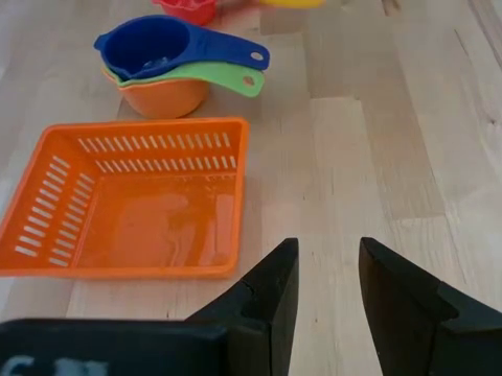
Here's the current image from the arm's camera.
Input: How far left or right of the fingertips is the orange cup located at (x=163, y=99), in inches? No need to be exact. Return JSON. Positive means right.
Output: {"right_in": -5}
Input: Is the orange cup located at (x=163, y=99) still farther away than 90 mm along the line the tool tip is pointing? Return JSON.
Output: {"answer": true}
